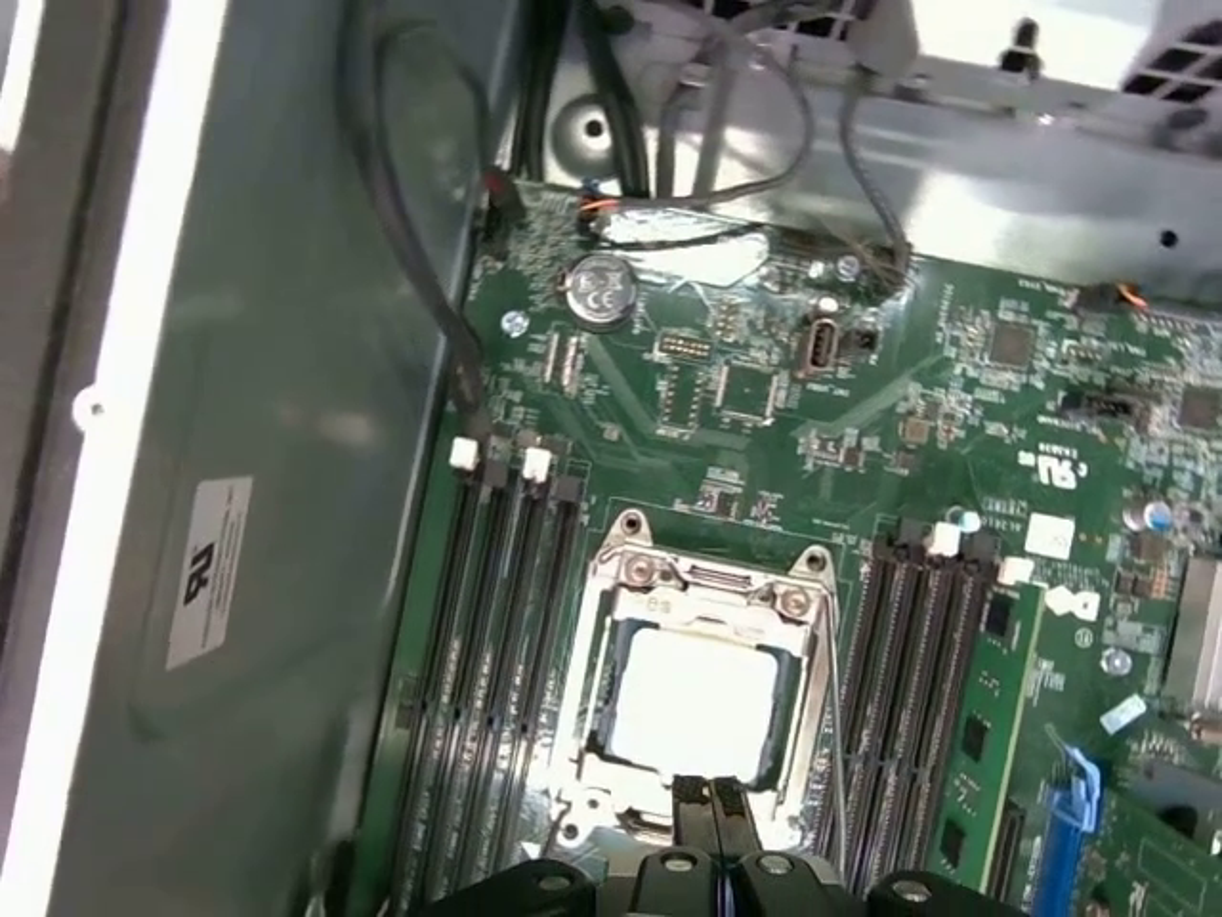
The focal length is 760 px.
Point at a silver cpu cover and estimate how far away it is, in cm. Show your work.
Position in the image: (697, 669)
Endpoints: (567, 673), (822, 714)
Size in the image = sqrt((822 - 567)**2 + (714 - 673)**2) = 258 px
Actual size ~ 7.8 cm
Depth = focal length * actual size / size in the image = 760 * 7.8 / 258 = 23.0 cm
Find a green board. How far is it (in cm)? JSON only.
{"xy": [694, 419], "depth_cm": 22.7}
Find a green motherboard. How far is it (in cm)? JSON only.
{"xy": [757, 400], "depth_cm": 22.7}
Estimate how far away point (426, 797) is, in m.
0.225
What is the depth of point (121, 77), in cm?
8.0
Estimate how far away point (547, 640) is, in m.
0.222
